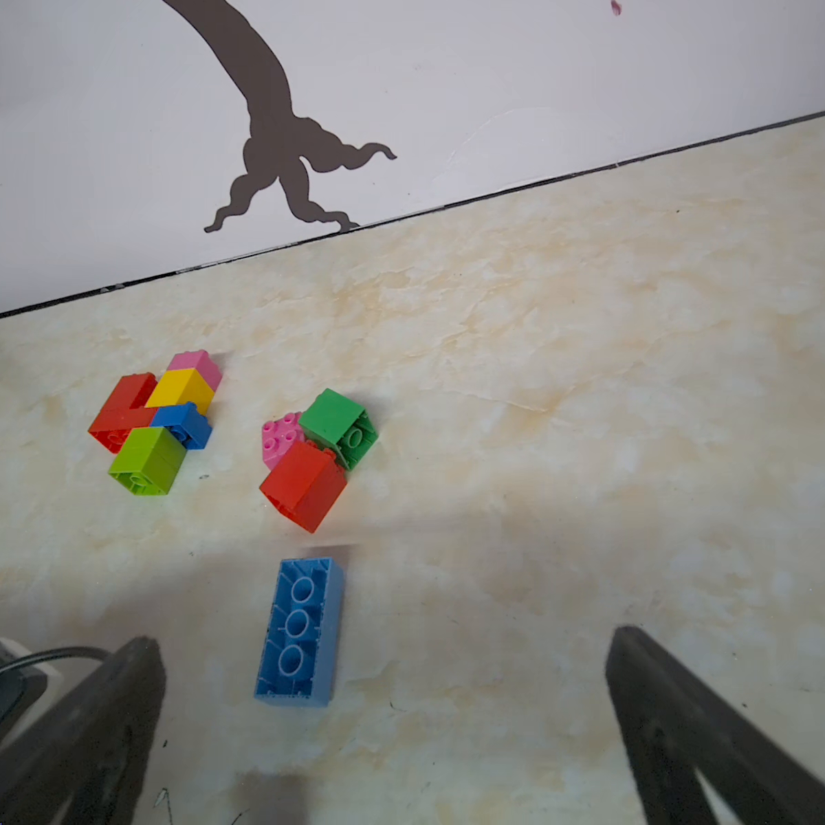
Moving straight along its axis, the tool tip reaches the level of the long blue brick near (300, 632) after 109mm.
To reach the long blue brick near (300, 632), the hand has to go left.
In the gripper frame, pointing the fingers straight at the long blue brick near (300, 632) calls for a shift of 48mm left and 131mm down.
